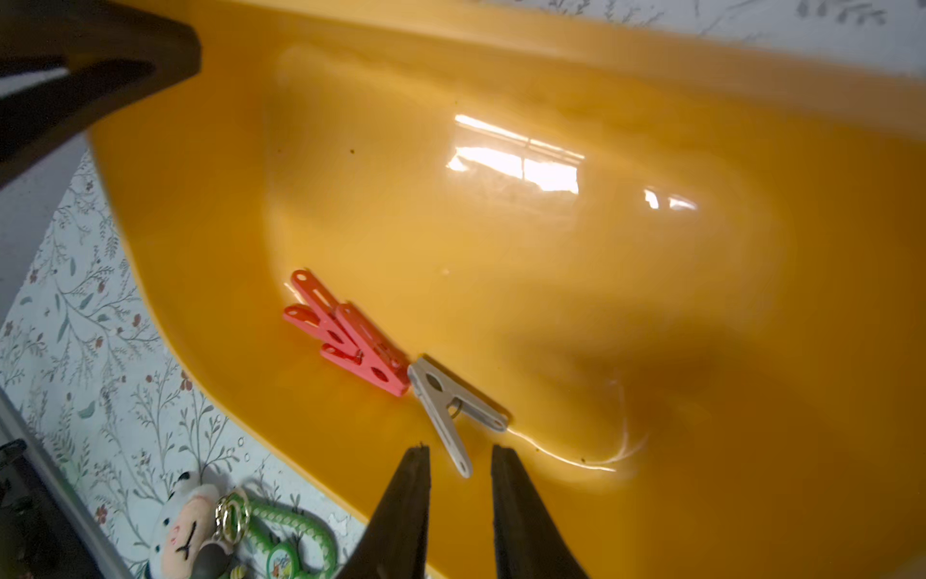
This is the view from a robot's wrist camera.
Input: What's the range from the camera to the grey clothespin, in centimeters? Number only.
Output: 16.1
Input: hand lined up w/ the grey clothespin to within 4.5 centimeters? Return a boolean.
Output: True
